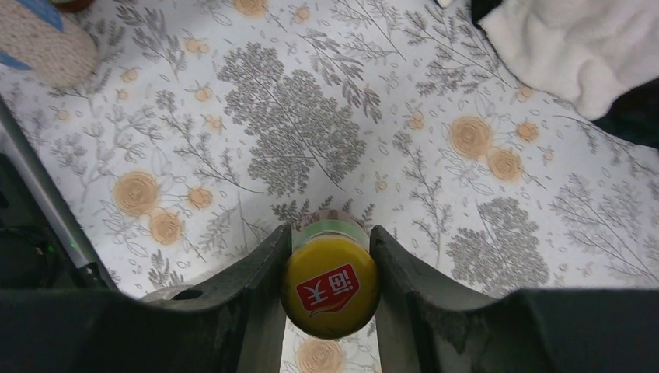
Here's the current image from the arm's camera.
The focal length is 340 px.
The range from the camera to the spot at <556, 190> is 306 mm.
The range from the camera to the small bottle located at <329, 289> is 105 mm.
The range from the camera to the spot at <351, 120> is 304 mm.
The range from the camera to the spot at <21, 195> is 281 mm.
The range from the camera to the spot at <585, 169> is 309 mm.
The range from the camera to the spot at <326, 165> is 300 mm.
